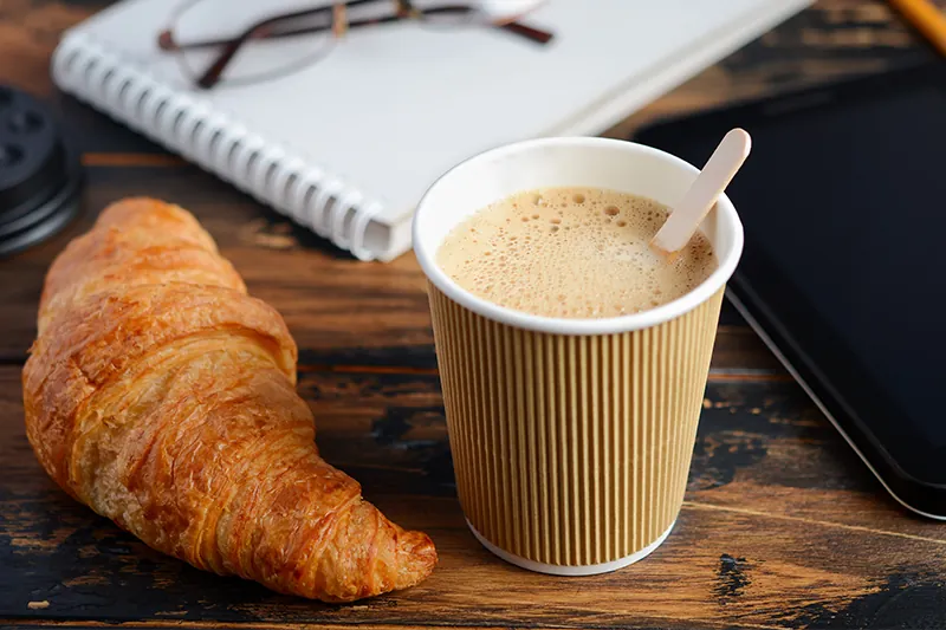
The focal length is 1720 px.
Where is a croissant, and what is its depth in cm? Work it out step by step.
Location: (196, 415)
Opposite edges: (62, 255), (352, 599)
Apparent size = √((352 - 62)² + (599 - 255)²) = 450 px
Real size ≈ 11.8 cm
Distance from the camera = focal length · real size / apparent size = 1720 · 11.8 / 450 = 45.1 cm
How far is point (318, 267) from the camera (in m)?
0.566
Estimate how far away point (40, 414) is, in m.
0.459
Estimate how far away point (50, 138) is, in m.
0.584
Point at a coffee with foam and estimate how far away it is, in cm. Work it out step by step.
Location: (571, 254)
Opposite edges: (439, 249), (716, 261)
Apparent size = √((716 - 439)² + (261 - 249)²) = 277 px
Real size ≈ 7.0 cm
Distance from the camera = focal length · real size / apparent size = 1720 · 7.0 / 277 = 43.5 cm
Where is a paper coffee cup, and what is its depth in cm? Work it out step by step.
Location: (570, 380)
Opposite edges: (563, 138), (577, 575)
Apparent size = √((577 - 563)² + (575 - 138)²) = 437 px
Real size ≈ 11.0 cm
Distance from the camera = focal length · real size / apparent size = 1720 · 11.0 / 437 = 43.3 cm
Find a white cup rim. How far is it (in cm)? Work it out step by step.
Location: (559, 322)
Opposite edges: (415, 244), (737, 262)
Apparent size = √((737 - 415)² + (262 - 244)²) = 323 px
Real size ≈ 7.6 cm
Distance from the camera = focal length · real size / apparent size = 1720 · 7.6 / 323 = 40.5 cm
